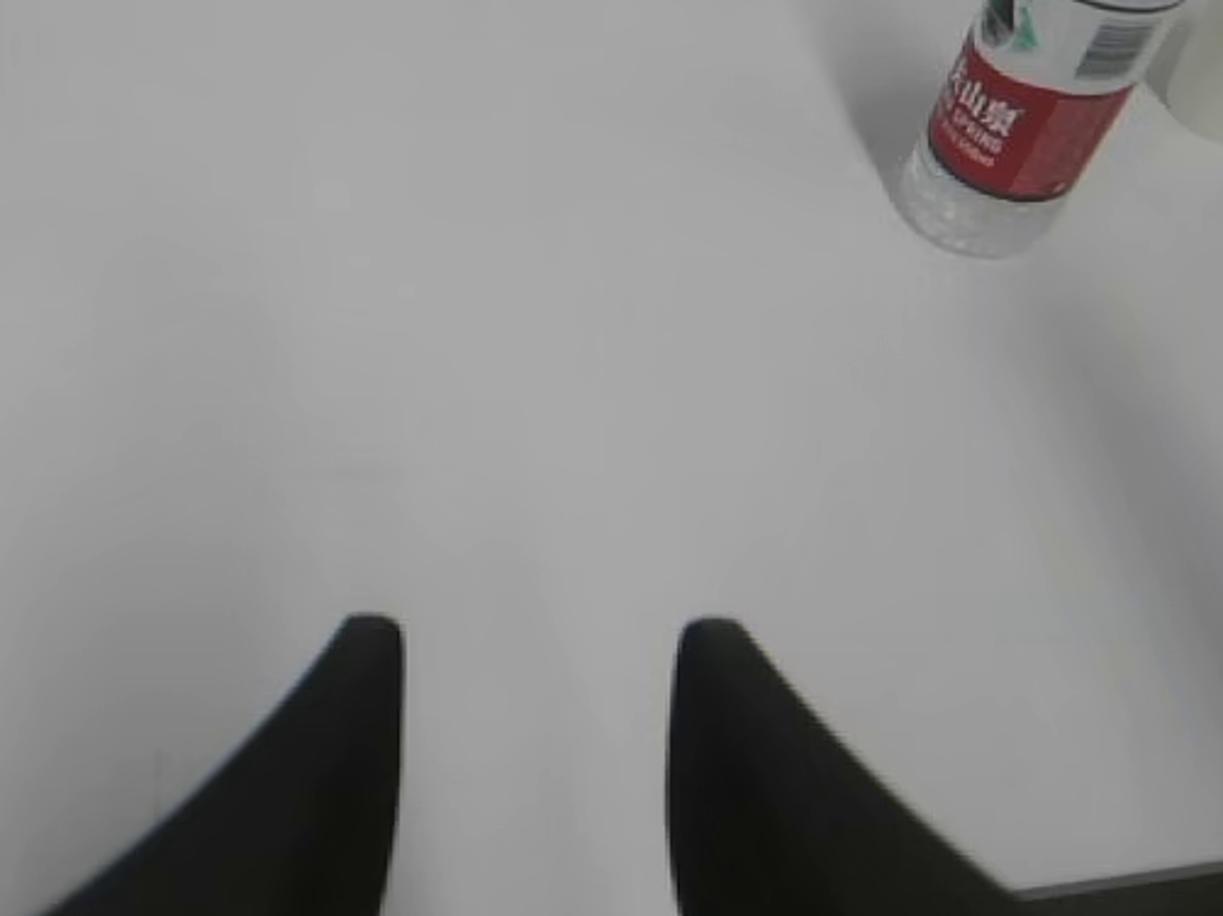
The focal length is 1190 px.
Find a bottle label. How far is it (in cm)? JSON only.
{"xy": [1048, 66], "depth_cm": 41.6}
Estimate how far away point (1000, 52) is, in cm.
42.7
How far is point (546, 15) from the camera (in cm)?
57.2
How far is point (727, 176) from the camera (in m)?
0.507
